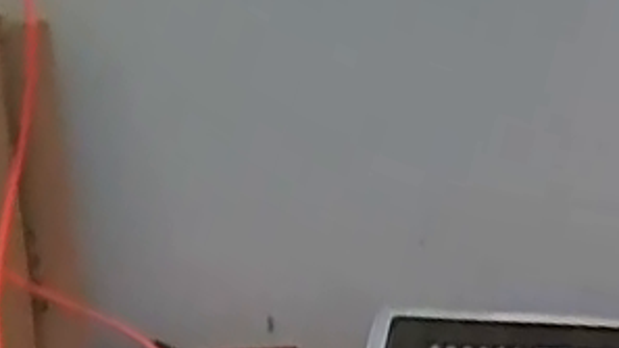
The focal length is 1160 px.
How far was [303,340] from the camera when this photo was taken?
5.496 ft

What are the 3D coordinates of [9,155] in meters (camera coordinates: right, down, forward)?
(-0.394, -0.025, 1.507)

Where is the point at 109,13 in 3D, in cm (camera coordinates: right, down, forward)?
(-21.9, -17.6, 126.5)

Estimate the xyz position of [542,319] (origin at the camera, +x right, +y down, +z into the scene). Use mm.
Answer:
(265, 166, 1315)

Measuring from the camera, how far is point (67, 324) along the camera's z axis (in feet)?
5.183

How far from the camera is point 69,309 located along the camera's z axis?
1564 millimetres

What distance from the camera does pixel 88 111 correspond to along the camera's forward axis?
57.20 inches

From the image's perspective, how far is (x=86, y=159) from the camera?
5.023 ft

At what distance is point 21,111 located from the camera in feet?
4.885

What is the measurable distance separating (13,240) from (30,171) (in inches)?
6.49

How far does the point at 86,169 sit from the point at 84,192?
0.051 m

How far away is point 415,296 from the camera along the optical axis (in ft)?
4.386

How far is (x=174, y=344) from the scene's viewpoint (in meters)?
1.769

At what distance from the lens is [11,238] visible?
1.514m
